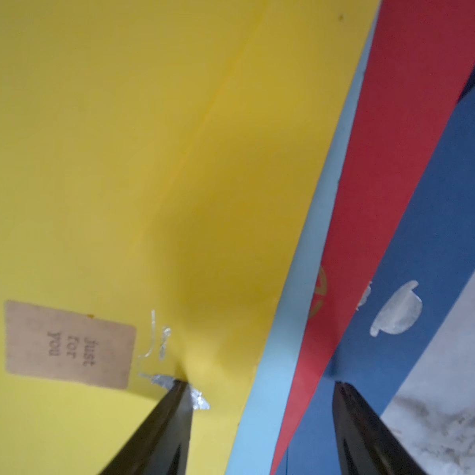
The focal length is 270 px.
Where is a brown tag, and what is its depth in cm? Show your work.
Location: (60, 345)
Edge pixels: (6, 336), (132, 355)
Apparent size = √((132 - 6)² + (355 - 336)²) = 127 px
True size ≈ 4.2 cm
Distance = focal length × true size / apparent size = 270 × 4.2 / 127 = 8.9 cm
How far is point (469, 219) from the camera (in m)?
0.09
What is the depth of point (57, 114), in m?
0.07
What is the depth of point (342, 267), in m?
0.09
